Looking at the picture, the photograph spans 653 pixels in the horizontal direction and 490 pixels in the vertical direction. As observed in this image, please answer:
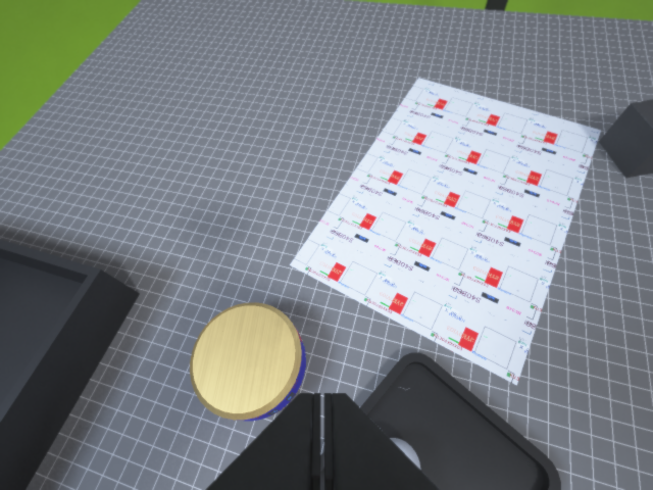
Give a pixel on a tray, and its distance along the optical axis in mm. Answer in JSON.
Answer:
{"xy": [454, 432], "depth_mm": 248}

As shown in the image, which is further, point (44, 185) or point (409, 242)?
point (44, 185)

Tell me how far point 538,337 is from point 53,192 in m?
0.516

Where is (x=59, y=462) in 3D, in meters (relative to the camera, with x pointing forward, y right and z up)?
(0.262, -0.204, -0.166)

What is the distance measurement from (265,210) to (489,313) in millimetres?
231

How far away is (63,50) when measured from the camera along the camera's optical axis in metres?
2.105

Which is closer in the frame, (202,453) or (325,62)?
(202,453)

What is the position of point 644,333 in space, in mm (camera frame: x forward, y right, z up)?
(272, 251, -70)

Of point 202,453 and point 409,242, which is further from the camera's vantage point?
point 409,242

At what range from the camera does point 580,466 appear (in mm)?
235

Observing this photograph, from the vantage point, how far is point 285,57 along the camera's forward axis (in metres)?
0.478

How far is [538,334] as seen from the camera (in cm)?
27.8

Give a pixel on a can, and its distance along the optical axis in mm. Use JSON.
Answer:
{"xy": [248, 362], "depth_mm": 252}

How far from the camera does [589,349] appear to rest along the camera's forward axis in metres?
0.269

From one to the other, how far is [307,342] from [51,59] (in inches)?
106.30

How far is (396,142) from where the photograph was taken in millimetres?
387

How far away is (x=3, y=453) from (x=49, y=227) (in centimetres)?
22.7

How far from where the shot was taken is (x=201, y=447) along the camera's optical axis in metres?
0.259

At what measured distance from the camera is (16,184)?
0.406 m
